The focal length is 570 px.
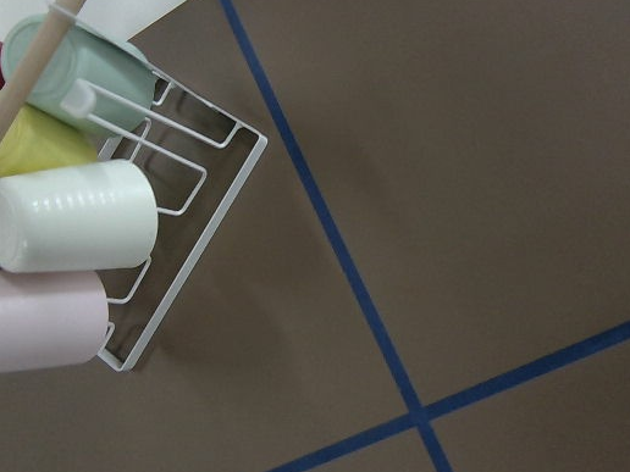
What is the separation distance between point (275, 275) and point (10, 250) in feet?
0.60

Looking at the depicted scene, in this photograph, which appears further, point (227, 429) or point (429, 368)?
point (227, 429)

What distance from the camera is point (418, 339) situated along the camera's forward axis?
39.7 cm

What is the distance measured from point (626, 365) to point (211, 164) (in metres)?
0.33

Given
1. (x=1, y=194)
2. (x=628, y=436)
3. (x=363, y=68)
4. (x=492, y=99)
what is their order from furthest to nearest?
(x=363, y=68) > (x=492, y=99) > (x=628, y=436) > (x=1, y=194)

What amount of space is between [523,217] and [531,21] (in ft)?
0.46

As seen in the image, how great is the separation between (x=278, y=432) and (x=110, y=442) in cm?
15.1

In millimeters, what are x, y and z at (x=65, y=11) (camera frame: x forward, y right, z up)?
(315, -140, 126)

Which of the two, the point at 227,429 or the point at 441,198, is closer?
the point at 441,198

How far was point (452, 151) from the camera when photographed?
405 millimetres

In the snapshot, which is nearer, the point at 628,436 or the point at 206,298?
the point at 628,436

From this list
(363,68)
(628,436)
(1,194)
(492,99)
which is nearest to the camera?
(1,194)

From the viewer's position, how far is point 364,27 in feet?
1.44

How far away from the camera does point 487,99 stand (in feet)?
1.32

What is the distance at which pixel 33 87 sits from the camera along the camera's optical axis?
12.98 inches

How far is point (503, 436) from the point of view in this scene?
37.2cm

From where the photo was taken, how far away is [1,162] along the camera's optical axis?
0.34 m

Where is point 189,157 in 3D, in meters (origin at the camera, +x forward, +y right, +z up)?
(0.470, -0.104, 0.065)

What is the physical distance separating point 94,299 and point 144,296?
0.326ft

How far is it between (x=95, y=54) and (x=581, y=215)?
0.33 metres

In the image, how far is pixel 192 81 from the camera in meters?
0.49

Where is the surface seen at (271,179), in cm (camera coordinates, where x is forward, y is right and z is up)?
(44.9, -3.4, 4.5)

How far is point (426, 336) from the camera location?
396 millimetres
